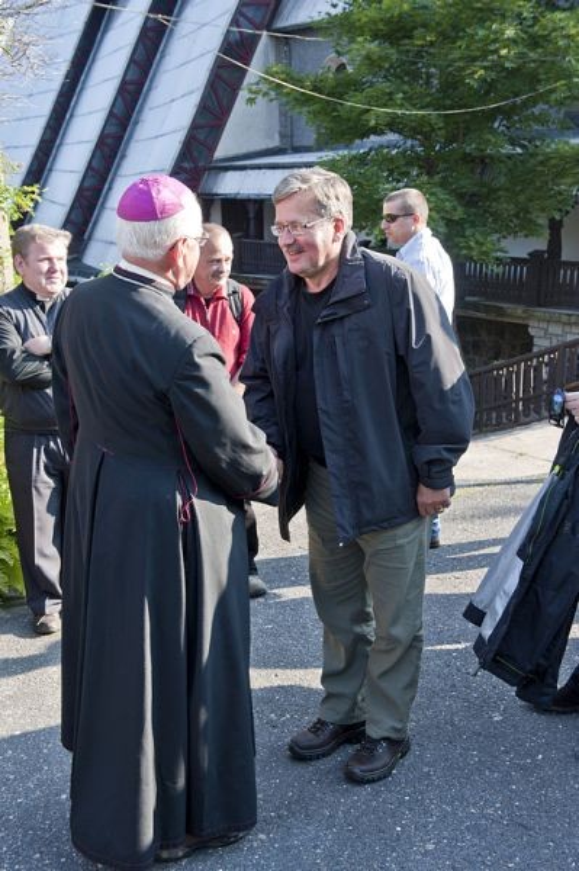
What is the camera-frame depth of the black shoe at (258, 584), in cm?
462.5
